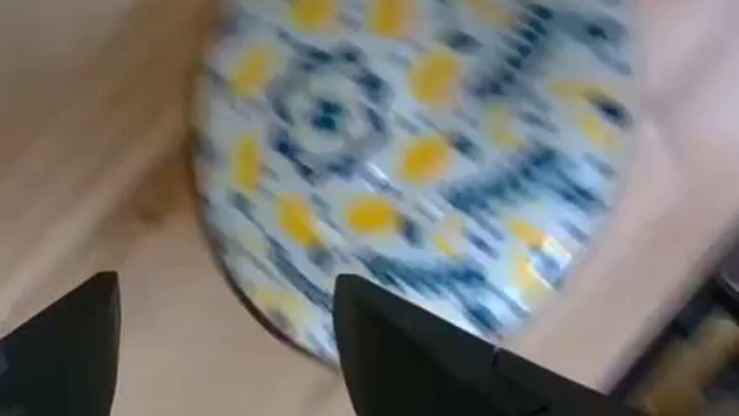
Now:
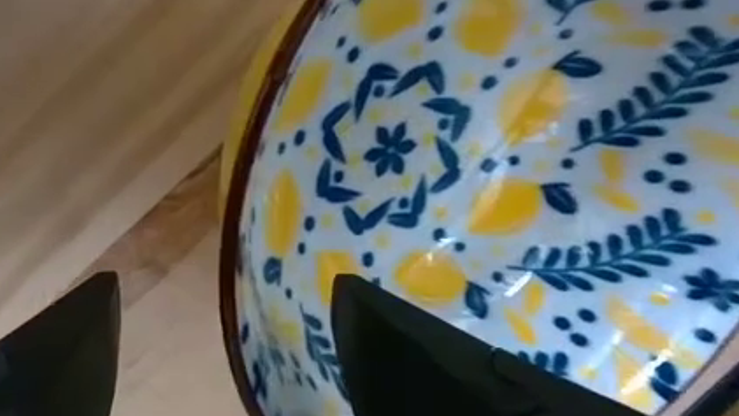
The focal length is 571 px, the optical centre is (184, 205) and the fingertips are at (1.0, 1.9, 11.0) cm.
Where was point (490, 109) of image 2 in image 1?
[403, 81]
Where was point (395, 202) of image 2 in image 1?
[338, 157]
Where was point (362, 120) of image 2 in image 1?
[302, 89]
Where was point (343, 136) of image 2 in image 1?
[287, 102]
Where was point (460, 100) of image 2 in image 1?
[379, 75]
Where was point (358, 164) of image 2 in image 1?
[304, 125]
